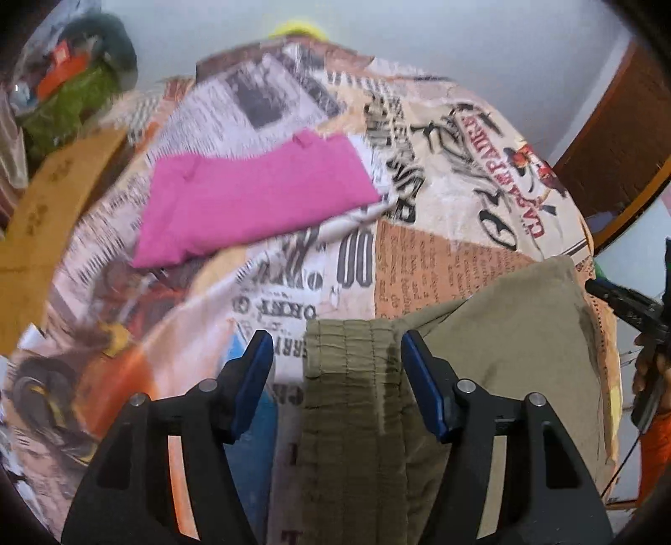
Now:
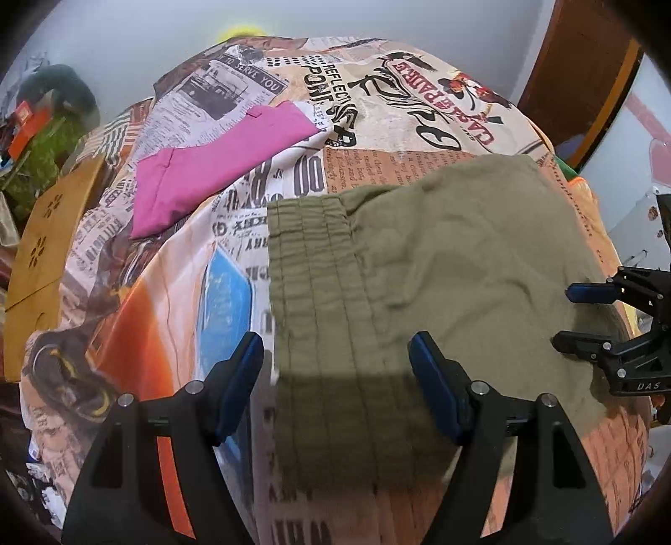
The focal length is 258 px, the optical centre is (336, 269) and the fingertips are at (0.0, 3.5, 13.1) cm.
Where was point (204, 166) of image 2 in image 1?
[232, 197]
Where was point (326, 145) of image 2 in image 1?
[382, 217]
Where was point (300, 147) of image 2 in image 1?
[355, 220]
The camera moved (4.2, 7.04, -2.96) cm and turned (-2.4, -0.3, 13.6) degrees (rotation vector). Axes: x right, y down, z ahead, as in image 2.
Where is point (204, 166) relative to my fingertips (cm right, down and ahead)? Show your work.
Same point in image 1: (232, 197)
Lens distortion: too large to triangulate
Estimated depth ~ 26.4 cm
Right of the camera ~ -16.0 cm
Down from the camera ~ -12.5 cm
Offset = (right, down, depth) - fingertips = (-16.0, -12.5, 26.4) - (0.0, 3.5, 13.1) = (-16.0, -16.0, 13.3) cm
Is that point where the fingertips would close? no
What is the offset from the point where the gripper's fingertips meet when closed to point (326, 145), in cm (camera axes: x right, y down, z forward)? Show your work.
Same point in image 1: (382, 217)
Lens distortion: too large to triangulate
Estimated depth ~ 26.3 cm
Right of the camera ~ -1.2 cm
Down from the camera ~ -13.8 cm
Offset = (right, down, depth) - fingertips = (-1.2, -13.8, 26.3) - (0.0, 3.5, 13.1) = (-1.2, -17.3, 13.2) cm
Is that point where the fingertips would close? no
